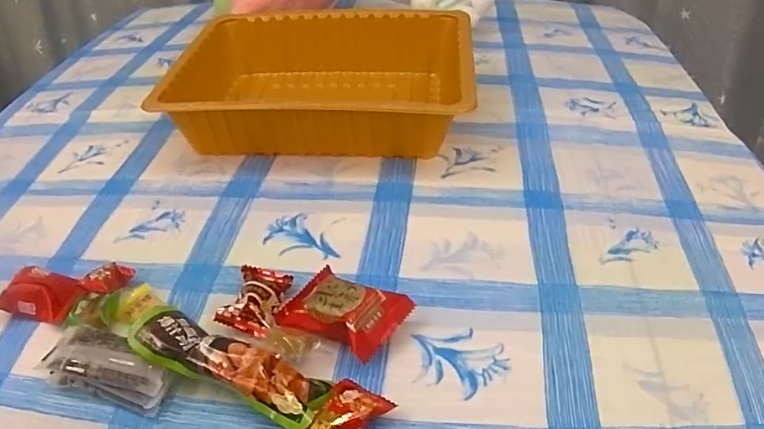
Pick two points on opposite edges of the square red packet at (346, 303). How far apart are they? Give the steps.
Actual size ≈ 3.4 cm
Edges: (332, 340), (355, 283)
Size in the image = √((355 - 332)² + (340 - 283)²) = 61 px
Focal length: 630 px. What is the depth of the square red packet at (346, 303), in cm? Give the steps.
Depth = focal length · actual size / size in the image = 630 · 3.4 / 61 = 35.1 cm
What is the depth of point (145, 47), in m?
0.751
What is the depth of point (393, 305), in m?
0.353
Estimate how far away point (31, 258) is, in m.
0.434
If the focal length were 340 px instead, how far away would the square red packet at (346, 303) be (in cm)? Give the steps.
Depth = focal length · actual size / size in the image = 340 · 3.4 / 61 = 19.0 cm
